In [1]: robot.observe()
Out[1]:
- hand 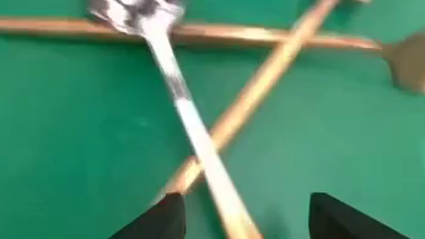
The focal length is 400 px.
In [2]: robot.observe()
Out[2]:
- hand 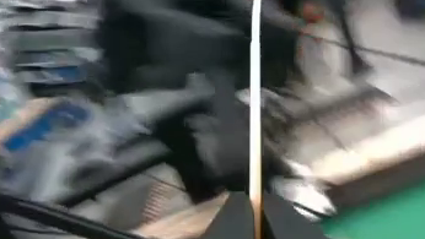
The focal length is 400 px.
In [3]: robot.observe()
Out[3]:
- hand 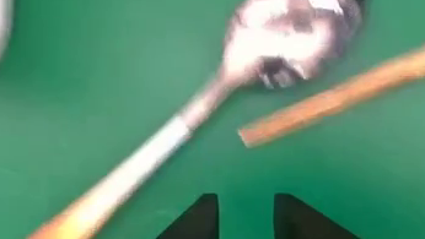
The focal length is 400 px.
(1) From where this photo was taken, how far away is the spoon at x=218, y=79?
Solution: 14 centimetres
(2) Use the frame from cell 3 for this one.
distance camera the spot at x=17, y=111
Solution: 16 centimetres
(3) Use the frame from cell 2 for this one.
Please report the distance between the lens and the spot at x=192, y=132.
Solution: 102 centimetres
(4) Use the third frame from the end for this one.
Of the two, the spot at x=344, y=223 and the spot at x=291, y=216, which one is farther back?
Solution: The spot at x=291, y=216
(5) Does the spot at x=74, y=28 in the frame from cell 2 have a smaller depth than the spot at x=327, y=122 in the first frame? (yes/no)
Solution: No
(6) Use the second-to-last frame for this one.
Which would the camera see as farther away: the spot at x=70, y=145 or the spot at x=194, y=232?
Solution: The spot at x=70, y=145
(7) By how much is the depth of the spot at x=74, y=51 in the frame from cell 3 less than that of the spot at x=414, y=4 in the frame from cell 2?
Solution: 405 centimetres
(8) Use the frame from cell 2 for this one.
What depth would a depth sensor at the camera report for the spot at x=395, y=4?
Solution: 425 centimetres
